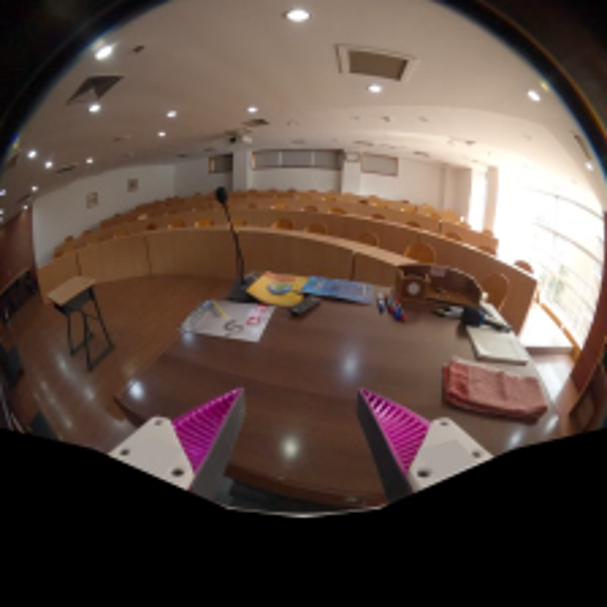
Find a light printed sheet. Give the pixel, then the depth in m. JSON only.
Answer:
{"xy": [228, 321], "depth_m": 0.737}

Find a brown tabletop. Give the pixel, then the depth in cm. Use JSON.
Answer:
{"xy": [299, 367], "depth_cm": 56.9}

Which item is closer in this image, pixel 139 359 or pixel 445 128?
pixel 139 359

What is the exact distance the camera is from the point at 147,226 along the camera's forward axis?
3.514m

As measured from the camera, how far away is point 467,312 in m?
0.739

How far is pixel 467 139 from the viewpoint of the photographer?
7.146 ft

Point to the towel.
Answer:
(497, 391)

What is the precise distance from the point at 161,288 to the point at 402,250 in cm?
341.1

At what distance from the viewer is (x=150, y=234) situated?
295.6cm

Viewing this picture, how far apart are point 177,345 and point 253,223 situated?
12.551 feet

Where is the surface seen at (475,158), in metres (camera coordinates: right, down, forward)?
(3.480, -2.919, 3.074)

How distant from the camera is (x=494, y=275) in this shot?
1780mm

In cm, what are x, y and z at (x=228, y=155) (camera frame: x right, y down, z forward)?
(-239.6, -469.9, 625.4)

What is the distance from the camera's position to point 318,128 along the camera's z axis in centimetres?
339.1

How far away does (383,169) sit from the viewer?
5.820 m

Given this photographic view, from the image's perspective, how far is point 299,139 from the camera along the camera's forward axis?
175.33 inches

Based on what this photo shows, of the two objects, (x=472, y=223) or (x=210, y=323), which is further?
(x=472, y=223)

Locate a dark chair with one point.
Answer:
[79, 302]

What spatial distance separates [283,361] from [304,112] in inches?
130.19

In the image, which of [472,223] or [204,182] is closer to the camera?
[472,223]

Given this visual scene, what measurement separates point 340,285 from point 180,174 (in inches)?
321.53
